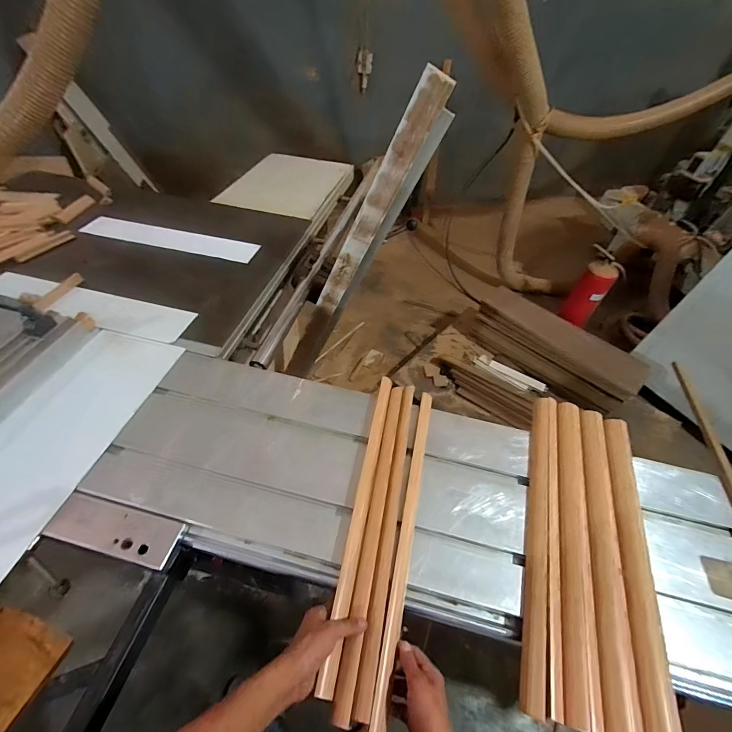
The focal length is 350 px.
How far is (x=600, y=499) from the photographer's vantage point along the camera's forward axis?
0.675 m

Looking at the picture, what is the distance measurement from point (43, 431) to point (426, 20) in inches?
106.51

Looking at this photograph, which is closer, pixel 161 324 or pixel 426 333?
pixel 161 324

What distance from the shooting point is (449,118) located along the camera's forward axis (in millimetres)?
702

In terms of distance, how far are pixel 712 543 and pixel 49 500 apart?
120.1 centimetres

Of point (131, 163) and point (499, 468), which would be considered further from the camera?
point (131, 163)

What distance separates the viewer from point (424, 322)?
228.5 cm

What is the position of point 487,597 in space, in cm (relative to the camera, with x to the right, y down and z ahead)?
(19.9, 38.0, 58.2)

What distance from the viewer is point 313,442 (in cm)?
74.0

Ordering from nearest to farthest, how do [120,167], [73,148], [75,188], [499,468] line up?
[499,468], [75,188], [73,148], [120,167]

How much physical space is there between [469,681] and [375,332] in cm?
158.4

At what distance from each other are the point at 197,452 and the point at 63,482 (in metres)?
0.223

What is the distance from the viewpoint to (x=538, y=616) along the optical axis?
54.0 centimetres

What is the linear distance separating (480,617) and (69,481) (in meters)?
0.753

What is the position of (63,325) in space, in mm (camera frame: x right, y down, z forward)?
(-692, -93, 811)

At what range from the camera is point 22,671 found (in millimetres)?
500

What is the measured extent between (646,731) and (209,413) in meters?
0.859

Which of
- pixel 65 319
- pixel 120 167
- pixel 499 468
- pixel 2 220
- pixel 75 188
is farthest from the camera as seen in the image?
pixel 120 167

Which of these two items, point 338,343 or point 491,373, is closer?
point 491,373

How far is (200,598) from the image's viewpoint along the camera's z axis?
1197 millimetres

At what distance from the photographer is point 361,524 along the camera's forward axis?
61.1 centimetres

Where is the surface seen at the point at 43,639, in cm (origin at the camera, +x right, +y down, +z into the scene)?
(-48.9, 41.4, 53.7)

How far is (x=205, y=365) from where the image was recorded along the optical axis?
0.841 m
